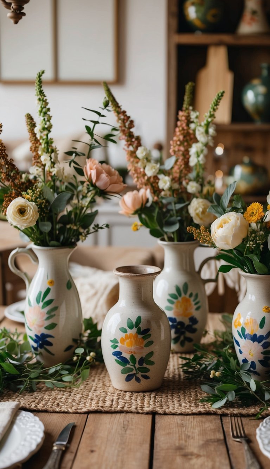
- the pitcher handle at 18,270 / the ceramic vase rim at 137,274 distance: 31 centimetres
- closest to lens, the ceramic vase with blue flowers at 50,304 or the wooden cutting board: The ceramic vase with blue flowers
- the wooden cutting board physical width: 16 centimetres
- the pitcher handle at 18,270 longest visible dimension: 9 centimetres
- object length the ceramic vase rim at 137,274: 9 centimetres
